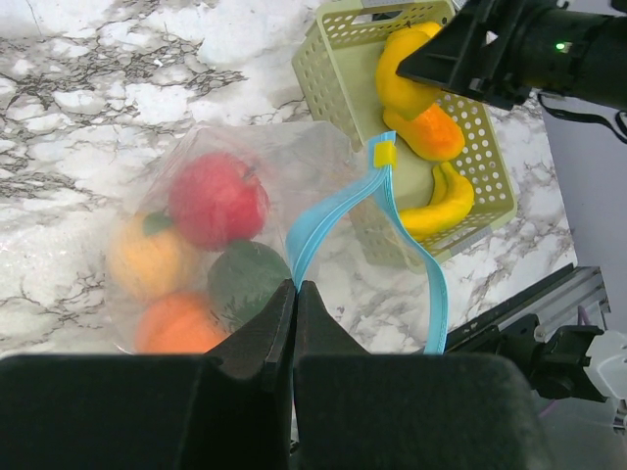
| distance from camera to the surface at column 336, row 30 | 17 in. |
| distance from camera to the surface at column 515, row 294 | 24 in. |
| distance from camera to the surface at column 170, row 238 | 12 in. |
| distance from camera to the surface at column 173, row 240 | 12 in. |
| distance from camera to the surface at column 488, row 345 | 22 in. |
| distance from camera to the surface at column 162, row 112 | 15 in. |
